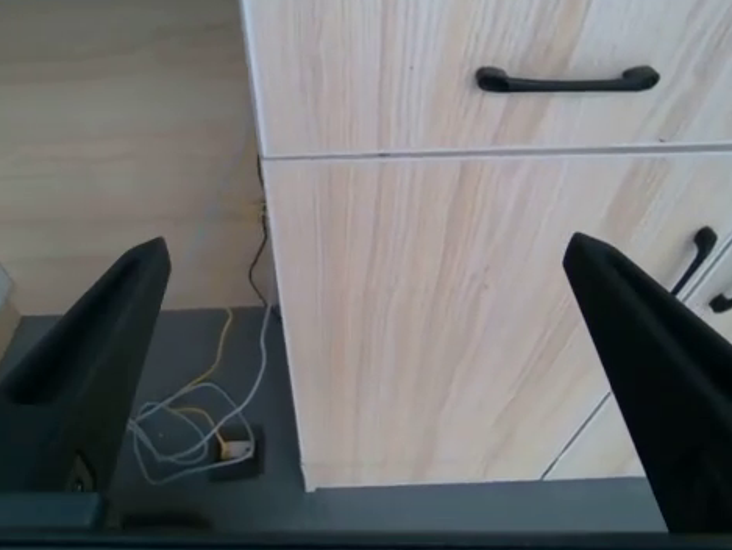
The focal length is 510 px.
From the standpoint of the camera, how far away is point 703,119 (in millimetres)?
434

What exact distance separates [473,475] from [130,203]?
907 millimetres

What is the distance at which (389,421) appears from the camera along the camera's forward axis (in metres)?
0.827

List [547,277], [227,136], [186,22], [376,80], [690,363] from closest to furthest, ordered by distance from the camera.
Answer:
[690,363] < [376,80] < [547,277] < [186,22] < [227,136]

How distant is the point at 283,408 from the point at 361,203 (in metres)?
0.754

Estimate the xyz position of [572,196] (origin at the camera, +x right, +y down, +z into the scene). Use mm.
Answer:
(190, -73, 485)

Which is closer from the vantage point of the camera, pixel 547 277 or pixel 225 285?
pixel 547 277

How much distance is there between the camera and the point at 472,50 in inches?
14.06

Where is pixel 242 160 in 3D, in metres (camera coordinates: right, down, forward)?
(-0.229, -0.212, 0.937)

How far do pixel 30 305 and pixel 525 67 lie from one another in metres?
1.295

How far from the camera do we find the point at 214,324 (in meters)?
1.208

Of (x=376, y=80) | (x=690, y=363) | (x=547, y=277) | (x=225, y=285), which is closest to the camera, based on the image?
(x=690, y=363)

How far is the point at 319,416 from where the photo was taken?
0.770 m

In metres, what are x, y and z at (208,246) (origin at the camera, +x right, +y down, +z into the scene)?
(-0.345, -0.062, 1.101)

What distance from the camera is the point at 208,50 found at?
0.782 metres

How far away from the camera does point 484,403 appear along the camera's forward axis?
2.694ft

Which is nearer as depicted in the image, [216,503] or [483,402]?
[483,402]

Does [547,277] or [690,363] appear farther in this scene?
[547,277]

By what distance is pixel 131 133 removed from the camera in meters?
0.883

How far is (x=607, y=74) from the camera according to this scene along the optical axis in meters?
0.386

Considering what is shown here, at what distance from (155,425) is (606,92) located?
1.031 meters

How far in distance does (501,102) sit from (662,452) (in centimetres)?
34.5

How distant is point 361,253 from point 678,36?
303mm
